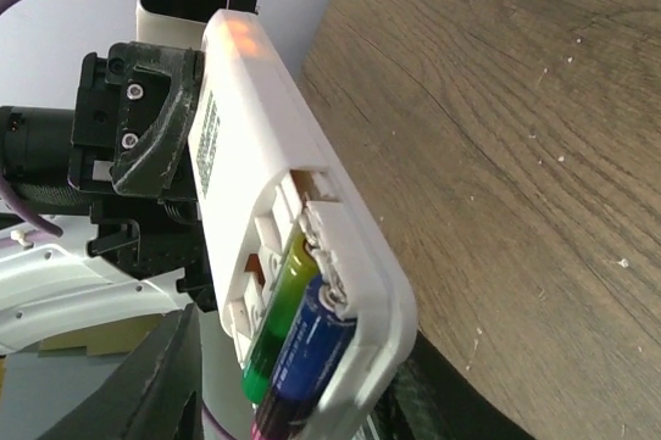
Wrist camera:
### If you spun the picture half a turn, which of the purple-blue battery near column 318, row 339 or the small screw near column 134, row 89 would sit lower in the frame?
the small screw

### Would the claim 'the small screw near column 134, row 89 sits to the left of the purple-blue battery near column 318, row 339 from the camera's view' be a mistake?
no

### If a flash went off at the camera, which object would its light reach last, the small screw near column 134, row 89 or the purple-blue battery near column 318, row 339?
the small screw

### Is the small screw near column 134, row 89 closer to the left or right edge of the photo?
left

